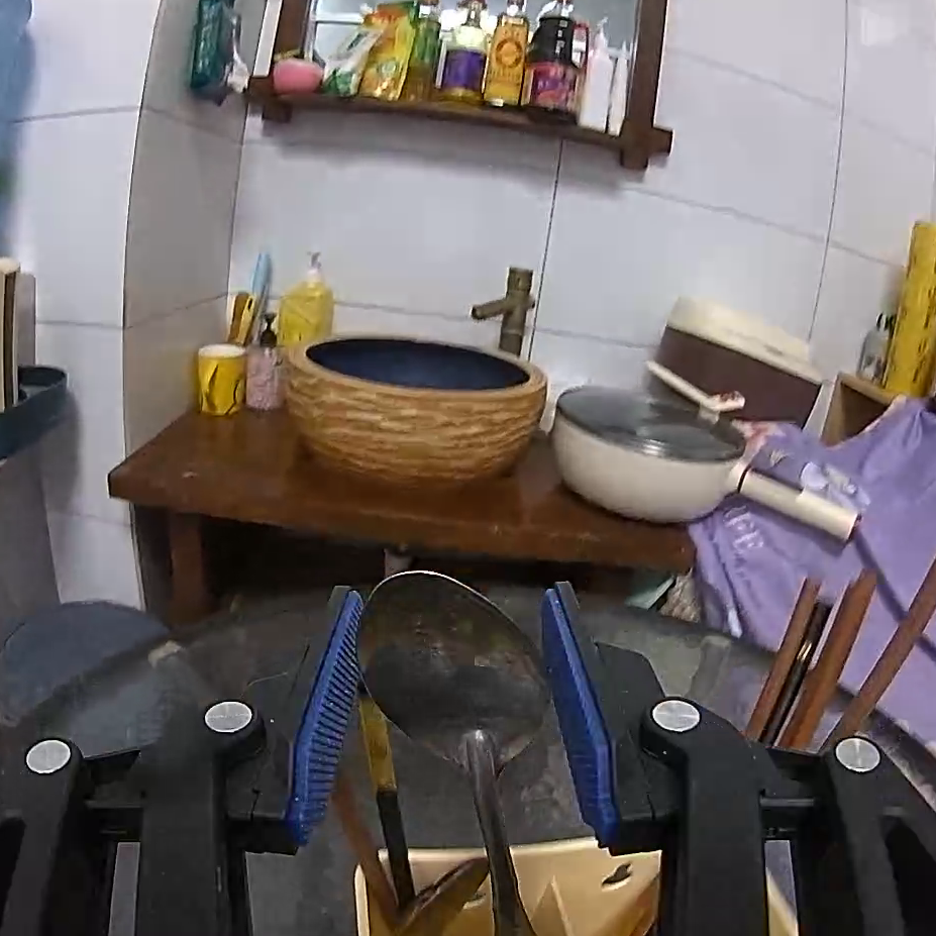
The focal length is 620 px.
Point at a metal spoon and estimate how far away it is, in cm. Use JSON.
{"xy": [453, 669], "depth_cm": 12.3}
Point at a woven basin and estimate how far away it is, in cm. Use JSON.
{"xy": [381, 405], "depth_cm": 75.2}
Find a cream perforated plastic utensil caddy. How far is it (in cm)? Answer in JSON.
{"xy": [583, 893], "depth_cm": 19.1}
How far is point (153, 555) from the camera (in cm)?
89.8
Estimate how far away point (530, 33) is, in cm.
91.0
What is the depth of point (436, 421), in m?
0.759
